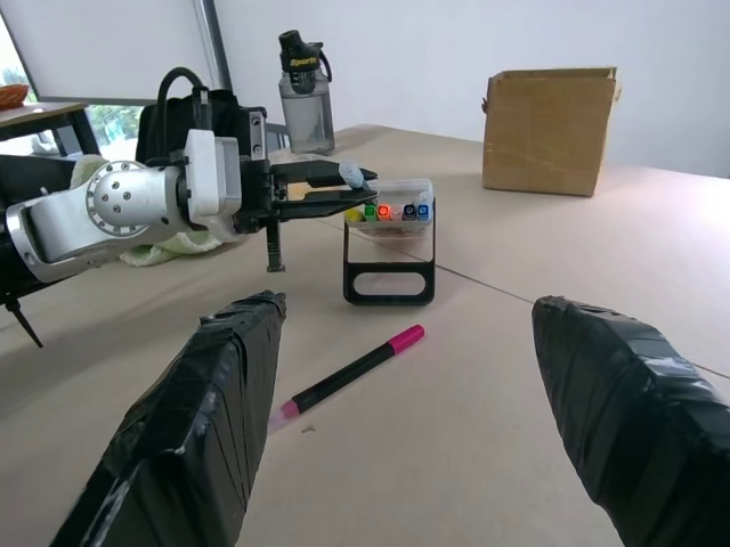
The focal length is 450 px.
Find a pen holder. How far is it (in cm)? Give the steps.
Position in the image: (399, 190)
Edge pixels: (389, 182), (389, 304)
Size in the image = 304 - 182 = 122 px
Actual size ~ 9.7 cm
Depth = focal length * actual size / size in the image = 450 * 9.7 / 122 = 35.8 cm
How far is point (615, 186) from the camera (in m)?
0.535
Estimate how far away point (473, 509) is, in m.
0.215
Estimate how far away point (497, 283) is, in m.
0.380
